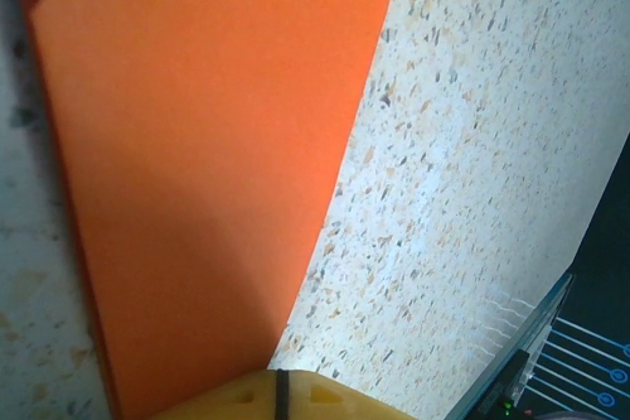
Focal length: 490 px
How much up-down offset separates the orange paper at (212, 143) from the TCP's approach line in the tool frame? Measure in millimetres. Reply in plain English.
Go 54 mm up.
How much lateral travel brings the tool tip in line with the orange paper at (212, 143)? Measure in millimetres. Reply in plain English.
9 mm to the left.
